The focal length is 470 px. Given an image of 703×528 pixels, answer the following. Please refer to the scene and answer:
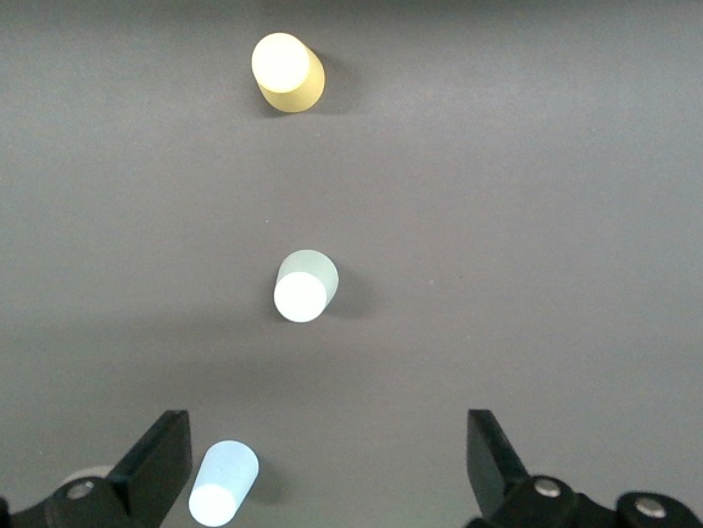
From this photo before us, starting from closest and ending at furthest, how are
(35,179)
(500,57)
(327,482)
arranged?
(500,57) → (35,179) → (327,482)

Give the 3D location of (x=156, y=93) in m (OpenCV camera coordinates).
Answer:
(-0.230, -0.201, 0.551)

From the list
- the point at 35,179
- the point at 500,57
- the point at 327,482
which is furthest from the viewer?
the point at 327,482

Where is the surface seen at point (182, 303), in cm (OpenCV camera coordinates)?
(-21.6, 5.0, 60.1)

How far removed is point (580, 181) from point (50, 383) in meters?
0.729

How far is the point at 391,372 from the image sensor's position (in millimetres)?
615

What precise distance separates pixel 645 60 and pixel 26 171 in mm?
747

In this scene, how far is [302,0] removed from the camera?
0.528 m

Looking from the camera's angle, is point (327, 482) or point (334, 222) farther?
point (327, 482)

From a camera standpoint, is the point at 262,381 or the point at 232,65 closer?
the point at 232,65

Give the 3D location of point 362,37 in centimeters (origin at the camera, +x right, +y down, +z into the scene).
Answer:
(1.2, -25.9, 53.5)

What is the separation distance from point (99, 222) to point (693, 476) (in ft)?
2.790

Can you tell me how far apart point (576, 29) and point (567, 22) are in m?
0.014

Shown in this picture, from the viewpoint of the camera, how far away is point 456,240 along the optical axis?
579mm

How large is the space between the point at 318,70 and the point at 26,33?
13.72 inches

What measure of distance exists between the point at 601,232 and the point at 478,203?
0.156 metres

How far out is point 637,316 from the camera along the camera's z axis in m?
0.593

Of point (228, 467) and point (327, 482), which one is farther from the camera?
point (327, 482)

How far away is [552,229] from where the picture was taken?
57.4 centimetres

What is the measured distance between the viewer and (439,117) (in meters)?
0.550

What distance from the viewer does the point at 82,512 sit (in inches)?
3.84

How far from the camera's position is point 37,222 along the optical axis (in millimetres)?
585

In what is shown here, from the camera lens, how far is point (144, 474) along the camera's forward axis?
0.390 feet
